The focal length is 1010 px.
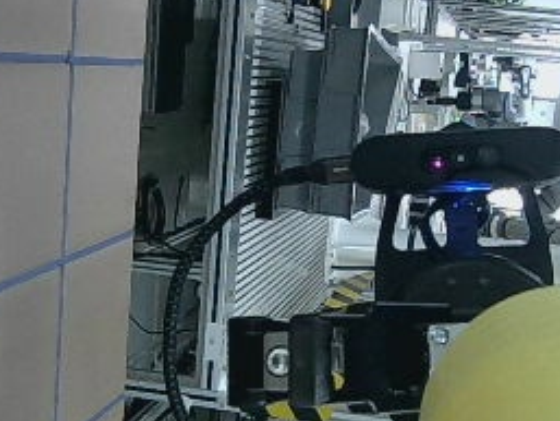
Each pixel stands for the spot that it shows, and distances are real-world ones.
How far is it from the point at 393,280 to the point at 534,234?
58 millimetres

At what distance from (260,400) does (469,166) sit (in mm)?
131

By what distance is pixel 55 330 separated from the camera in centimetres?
124.0

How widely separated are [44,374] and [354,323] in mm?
970

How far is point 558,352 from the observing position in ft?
0.521

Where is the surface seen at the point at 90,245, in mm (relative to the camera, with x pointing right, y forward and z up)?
(-241, 1313, -45)

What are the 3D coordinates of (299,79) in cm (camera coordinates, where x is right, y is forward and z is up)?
(4.4, 225.5, 29.0)

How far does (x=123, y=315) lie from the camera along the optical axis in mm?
1458

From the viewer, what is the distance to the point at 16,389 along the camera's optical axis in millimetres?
1153

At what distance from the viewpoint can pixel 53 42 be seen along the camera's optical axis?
1.144m

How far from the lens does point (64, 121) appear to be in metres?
1.193

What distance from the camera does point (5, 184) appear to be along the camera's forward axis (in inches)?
42.30

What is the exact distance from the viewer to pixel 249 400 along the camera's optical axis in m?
0.303

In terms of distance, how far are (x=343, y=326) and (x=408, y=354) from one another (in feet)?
0.074

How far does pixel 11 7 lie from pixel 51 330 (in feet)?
1.284

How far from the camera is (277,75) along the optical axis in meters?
2.273

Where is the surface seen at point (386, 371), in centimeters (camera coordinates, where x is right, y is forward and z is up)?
(3.3, 30.8, -5.0)

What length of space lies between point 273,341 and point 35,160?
874 millimetres
